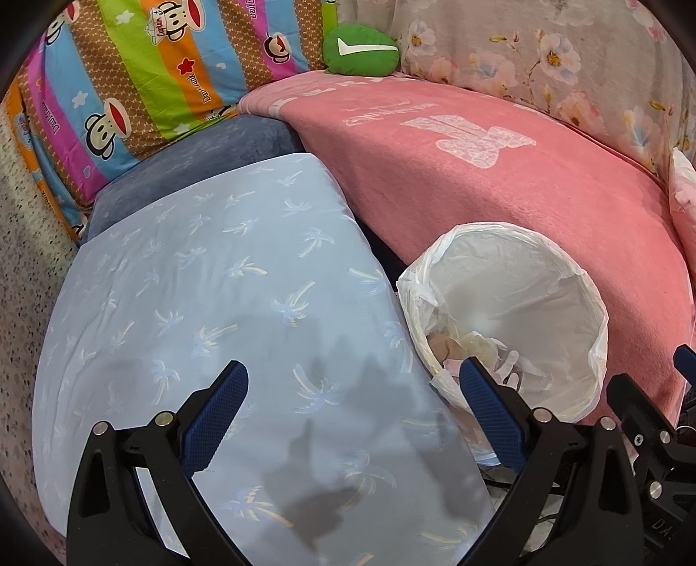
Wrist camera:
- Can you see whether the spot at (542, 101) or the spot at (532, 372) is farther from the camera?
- The spot at (542, 101).
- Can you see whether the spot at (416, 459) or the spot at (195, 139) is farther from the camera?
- The spot at (195, 139).
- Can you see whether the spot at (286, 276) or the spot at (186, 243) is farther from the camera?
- The spot at (186, 243).
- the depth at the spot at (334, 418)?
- Roughly 19.4 centimetres.
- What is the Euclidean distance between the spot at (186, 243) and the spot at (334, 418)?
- Roughly 32.7 centimetres.
